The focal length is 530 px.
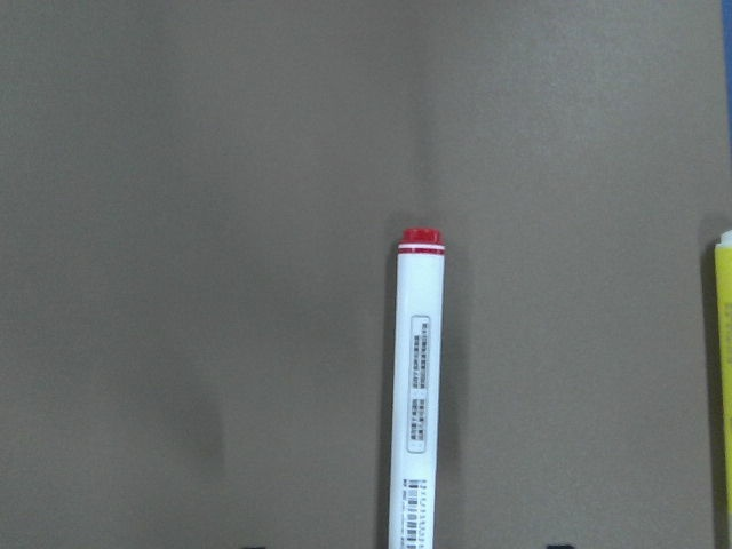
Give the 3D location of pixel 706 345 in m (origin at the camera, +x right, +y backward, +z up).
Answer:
(0.122, -0.189, -0.025)

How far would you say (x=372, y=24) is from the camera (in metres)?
0.190

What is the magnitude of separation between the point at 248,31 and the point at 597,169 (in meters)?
0.134

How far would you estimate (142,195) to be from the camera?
0.620 feet

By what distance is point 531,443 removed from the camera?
0.188 meters

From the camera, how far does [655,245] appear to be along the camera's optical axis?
0.189 meters

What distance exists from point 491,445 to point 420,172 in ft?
0.328

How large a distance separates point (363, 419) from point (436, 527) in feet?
0.152

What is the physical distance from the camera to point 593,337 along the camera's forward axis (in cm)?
18.8

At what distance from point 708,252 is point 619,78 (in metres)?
0.070

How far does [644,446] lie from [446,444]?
7.0 centimetres

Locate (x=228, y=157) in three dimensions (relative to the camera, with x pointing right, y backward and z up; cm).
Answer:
(-4.9, -18.9, 4.3)

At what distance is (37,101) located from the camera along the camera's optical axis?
190 mm

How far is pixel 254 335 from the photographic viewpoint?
188 millimetres

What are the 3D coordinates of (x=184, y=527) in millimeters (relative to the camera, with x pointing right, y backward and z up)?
(-64, -188, -89)

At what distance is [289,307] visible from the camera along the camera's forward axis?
0.188m

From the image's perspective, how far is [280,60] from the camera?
0.190 meters

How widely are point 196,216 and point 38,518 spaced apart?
4.80 inches
